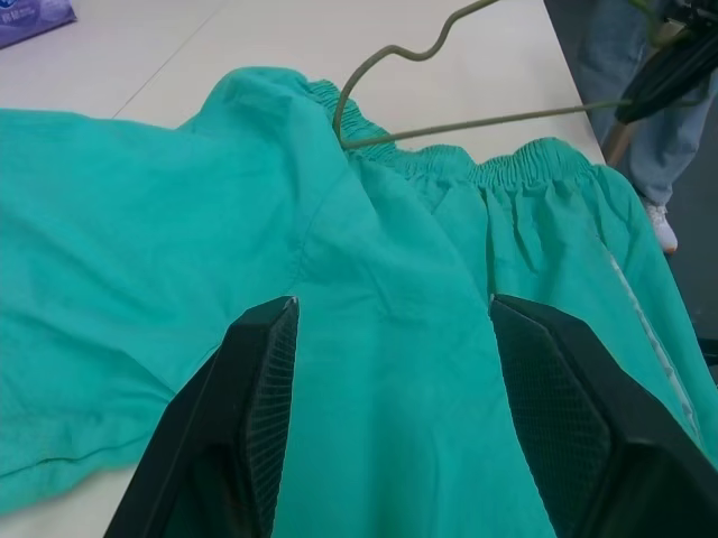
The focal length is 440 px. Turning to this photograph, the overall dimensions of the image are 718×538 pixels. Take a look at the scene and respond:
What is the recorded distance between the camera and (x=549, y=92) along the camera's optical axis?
38.8 cm

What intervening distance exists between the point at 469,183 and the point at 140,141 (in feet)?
0.619

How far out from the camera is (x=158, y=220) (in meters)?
0.232

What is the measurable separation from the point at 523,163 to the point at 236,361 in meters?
0.238

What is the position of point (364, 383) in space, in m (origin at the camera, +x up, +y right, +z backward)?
(-0.047, 0.002, -0.183)

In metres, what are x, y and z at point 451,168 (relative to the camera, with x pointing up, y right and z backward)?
(0.064, 0.056, -0.272)

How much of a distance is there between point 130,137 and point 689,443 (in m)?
0.271

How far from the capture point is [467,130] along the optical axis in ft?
1.101

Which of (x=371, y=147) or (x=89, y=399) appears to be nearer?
(x=89, y=399)

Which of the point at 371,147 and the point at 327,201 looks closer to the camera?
the point at 327,201

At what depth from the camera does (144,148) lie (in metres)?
0.243

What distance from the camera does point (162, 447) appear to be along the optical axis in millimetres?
61

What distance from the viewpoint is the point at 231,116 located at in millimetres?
286

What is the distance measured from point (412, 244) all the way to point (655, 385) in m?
0.122

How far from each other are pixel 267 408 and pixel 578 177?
0.846ft

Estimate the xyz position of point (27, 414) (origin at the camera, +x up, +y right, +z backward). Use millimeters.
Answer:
(-56, -131, -171)

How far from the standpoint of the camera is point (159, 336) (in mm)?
184

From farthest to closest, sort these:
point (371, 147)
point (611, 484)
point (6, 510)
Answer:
1. point (371, 147)
2. point (6, 510)
3. point (611, 484)

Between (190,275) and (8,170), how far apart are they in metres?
0.096

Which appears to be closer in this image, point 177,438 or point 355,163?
point 177,438

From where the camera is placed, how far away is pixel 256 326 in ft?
0.261

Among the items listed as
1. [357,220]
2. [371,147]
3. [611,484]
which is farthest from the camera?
[371,147]

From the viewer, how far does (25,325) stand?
193mm
